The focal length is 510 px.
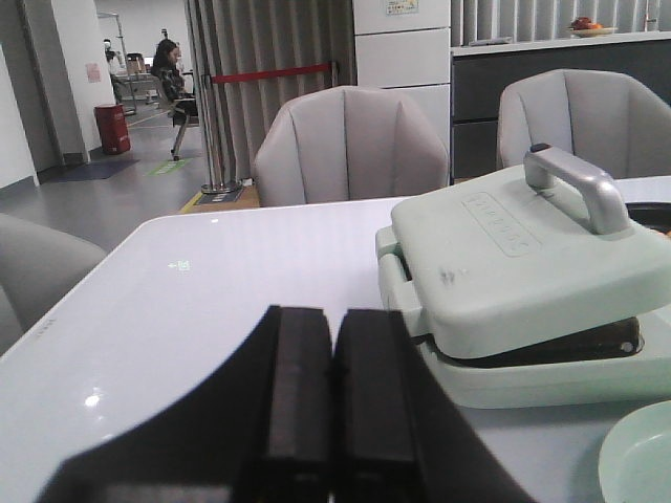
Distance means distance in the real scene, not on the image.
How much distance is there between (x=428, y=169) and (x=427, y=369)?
1.19 metres

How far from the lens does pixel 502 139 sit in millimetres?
1257

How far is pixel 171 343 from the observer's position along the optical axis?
20.62 inches

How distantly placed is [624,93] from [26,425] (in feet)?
4.62

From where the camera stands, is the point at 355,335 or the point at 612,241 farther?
the point at 612,241

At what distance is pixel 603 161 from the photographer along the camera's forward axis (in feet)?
4.35

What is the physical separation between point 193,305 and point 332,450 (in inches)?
21.90

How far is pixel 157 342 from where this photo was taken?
1.732 ft

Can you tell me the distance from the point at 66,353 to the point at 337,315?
10.86 inches

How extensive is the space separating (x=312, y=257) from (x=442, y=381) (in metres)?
0.37

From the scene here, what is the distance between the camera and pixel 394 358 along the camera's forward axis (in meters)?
0.09

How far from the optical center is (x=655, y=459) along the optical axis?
32.5cm

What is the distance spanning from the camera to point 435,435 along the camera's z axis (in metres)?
0.07

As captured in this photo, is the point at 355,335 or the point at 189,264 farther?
the point at 189,264

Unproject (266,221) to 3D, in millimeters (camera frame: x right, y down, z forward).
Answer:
(-116, -11, 858)

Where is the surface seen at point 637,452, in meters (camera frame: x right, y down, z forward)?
(0.192, 0.143, 0.330)

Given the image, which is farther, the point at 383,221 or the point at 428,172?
the point at 428,172

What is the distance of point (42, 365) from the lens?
0.51 meters

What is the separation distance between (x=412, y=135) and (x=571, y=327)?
0.99 meters

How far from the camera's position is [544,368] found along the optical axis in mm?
339

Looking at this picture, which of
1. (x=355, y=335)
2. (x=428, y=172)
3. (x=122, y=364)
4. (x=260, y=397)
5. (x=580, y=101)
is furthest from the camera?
(x=580, y=101)

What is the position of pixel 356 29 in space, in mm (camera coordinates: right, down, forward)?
(122, -1171, 3048)

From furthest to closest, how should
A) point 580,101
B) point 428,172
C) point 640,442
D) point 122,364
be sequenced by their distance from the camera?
point 580,101
point 428,172
point 122,364
point 640,442
